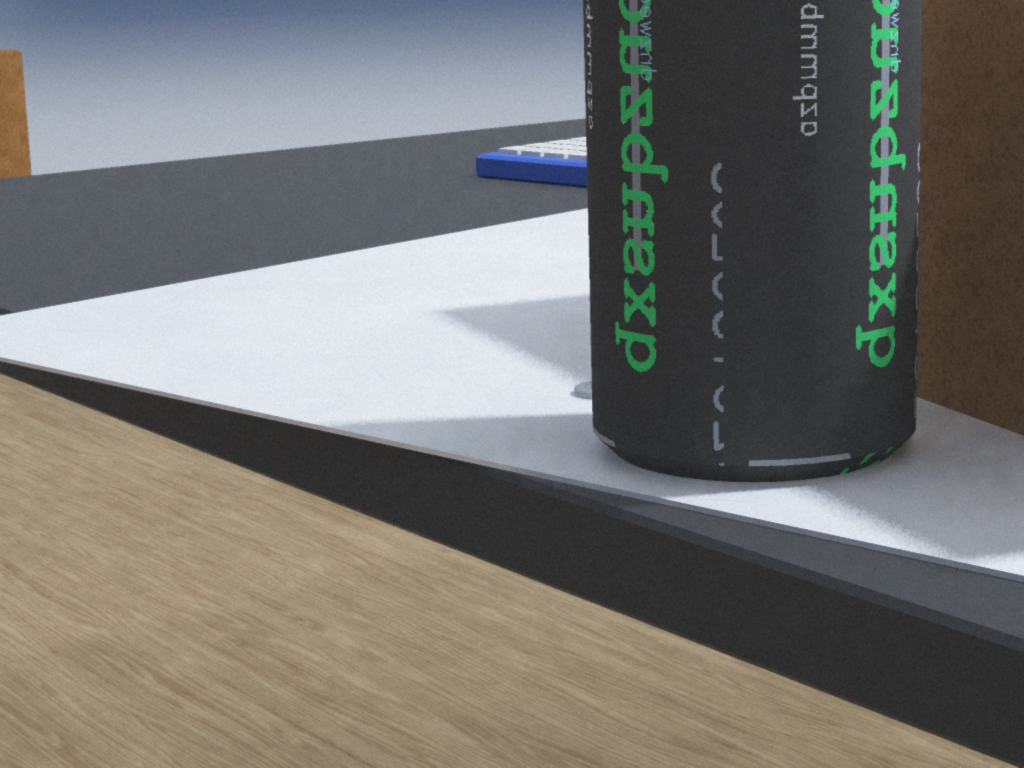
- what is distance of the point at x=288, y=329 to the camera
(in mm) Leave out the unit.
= 762
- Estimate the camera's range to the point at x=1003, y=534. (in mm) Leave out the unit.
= 486
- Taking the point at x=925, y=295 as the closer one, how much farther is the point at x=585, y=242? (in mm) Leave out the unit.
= 329
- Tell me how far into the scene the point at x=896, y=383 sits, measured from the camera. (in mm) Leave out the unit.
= 542
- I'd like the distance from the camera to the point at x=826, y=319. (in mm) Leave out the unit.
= 524
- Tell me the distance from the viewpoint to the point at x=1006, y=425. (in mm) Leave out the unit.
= 584
